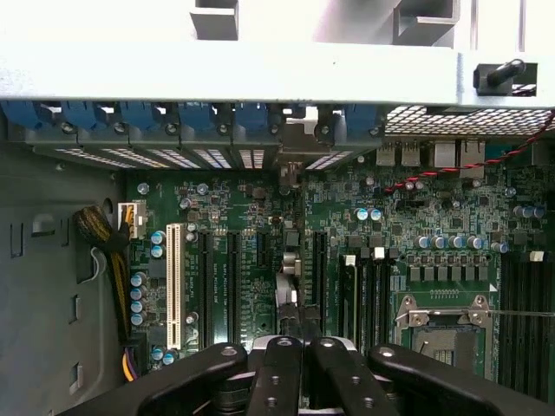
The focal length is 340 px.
[INFO] distance from camera to the surface at column 306, row 74: 9 cm
[INFO] estimated depth of the surface at column 323, row 22: 26 cm
[INFO] proximity winner the surface at column 228, row 379 vs the surface at column 178, row 224: The surface at column 228, row 379
